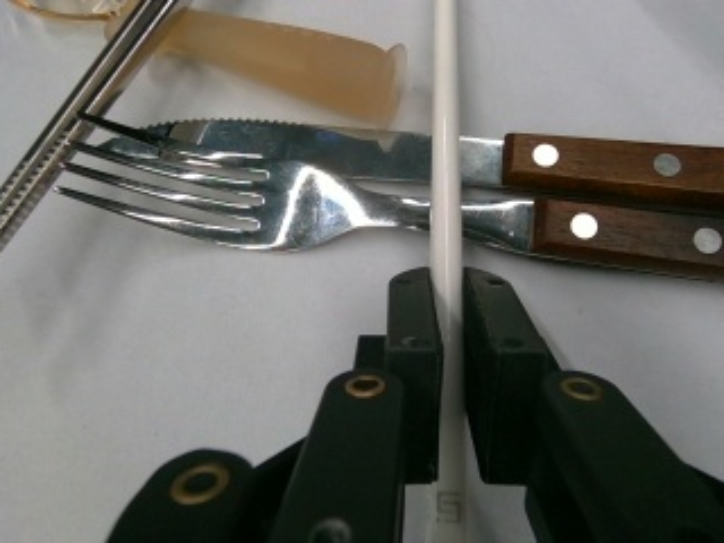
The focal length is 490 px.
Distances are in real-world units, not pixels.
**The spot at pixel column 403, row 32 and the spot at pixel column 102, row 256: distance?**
10.1 cm.

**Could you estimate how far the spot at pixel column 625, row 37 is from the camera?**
13.3 cm.

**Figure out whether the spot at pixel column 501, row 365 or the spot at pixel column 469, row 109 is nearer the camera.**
The spot at pixel column 501, row 365.

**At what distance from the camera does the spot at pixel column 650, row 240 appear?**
10.3 cm.

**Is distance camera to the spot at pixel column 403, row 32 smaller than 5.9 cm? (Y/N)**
N.

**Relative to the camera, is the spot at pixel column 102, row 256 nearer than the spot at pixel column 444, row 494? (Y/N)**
N.

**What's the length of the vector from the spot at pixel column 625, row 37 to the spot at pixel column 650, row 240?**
6.7 cm.

